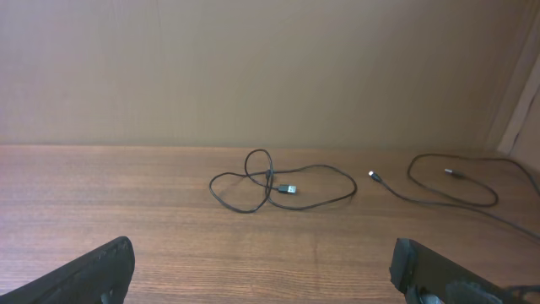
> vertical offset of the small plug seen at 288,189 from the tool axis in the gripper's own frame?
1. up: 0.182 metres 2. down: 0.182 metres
2.
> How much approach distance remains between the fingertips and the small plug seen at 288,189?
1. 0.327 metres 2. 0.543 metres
1.
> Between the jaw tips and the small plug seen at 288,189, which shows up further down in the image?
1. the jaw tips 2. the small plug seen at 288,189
1.
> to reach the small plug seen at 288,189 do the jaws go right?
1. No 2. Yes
2.
